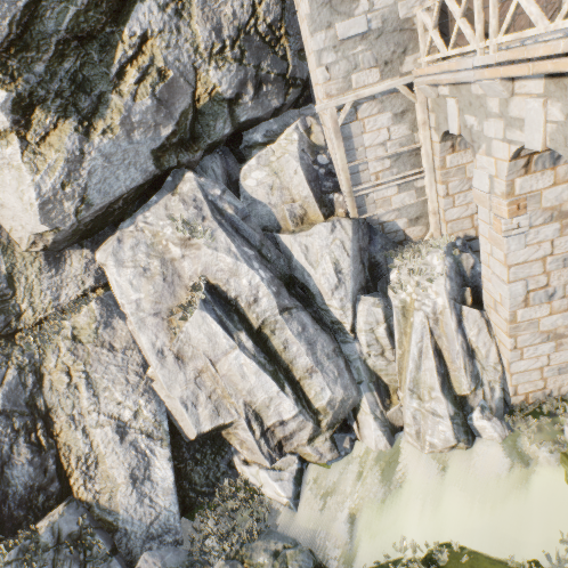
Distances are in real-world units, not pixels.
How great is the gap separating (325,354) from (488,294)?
424 centimetres

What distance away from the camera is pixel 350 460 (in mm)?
9870

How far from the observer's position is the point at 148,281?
10147 millimetres

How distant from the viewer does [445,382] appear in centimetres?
931

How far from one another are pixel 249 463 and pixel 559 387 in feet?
27.0

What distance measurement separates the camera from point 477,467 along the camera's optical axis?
345 inches

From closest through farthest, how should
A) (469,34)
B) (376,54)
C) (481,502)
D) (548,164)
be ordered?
(469,34) < (548,164) < (481,502) < (376,54)

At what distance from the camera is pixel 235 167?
37.6ft

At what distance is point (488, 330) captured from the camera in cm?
930

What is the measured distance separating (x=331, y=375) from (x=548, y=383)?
5295 mm

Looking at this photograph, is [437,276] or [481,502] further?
[437,276]

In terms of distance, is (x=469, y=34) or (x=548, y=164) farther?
(x=548, y=164)

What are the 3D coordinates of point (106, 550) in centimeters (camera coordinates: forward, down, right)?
(899, 647, -434)

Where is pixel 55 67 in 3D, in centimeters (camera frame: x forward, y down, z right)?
(860, -529, -559)

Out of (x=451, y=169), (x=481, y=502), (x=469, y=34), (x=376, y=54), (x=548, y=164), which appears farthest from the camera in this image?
(x=451, y=169)

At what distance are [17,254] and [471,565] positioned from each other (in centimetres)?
1379

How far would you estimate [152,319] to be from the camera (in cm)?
1004

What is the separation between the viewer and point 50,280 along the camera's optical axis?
10903mm

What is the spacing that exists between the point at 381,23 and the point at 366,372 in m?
8.80

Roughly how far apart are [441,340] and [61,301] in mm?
10816

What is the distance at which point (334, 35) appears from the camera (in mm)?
8688

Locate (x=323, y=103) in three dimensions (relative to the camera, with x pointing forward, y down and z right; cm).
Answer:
(933, -469, 101)
